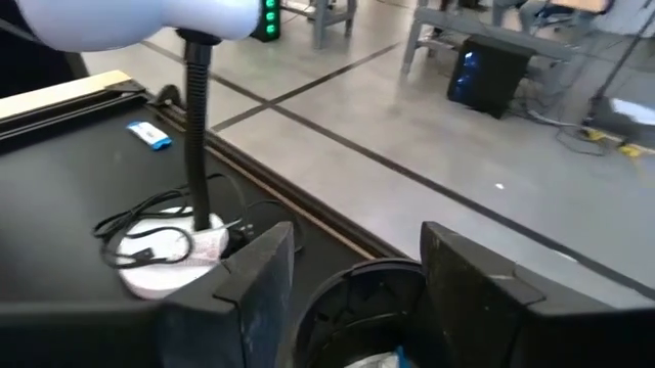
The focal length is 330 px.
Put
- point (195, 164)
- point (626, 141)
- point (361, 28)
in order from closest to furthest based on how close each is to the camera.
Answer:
point (195, 164), point (626, 141), point (361, 28)

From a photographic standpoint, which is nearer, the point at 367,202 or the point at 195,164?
the point at 195,164

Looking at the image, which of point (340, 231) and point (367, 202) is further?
point (367, 202)

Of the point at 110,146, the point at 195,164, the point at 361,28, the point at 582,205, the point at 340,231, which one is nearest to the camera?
the point at 195,164

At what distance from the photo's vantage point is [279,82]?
2685 mm

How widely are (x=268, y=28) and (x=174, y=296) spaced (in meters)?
3.634

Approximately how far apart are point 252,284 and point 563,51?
2.912 metres

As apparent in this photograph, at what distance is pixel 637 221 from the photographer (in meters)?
1.758

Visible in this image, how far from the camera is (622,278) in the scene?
4.815 feet

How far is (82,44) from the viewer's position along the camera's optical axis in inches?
9.75

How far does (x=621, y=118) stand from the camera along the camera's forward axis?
2.351 metres

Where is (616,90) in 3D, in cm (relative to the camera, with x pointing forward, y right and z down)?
(265.0, 233.7, -73.0)

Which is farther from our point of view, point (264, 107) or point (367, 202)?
point (264, 107)

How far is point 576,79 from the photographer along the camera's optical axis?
2.689 m

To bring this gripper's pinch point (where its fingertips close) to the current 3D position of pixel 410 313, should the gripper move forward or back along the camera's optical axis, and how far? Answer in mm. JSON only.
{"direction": "forward", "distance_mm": 201}

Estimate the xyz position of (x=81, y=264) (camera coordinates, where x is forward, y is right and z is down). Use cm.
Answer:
(39.8, -29.6, 10.1)

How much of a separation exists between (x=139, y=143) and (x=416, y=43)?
280.4 cm

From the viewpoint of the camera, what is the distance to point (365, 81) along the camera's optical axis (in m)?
2.827

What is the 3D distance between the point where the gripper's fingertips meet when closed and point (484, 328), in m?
0.047

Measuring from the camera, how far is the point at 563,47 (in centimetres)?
226.8

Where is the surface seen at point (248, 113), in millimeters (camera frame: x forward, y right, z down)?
(2273, -535, -461)

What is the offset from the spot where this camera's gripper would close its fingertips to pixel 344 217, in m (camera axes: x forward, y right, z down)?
(0.365, 0.015, 0.033)

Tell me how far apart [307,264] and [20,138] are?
1.766 feet

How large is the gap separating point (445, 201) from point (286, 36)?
8.682 feet

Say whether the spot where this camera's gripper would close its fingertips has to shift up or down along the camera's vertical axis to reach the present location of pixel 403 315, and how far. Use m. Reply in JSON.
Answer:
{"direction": "down", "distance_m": 0.110}

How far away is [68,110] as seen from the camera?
63.0 centimetres

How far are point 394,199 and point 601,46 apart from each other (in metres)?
2.682
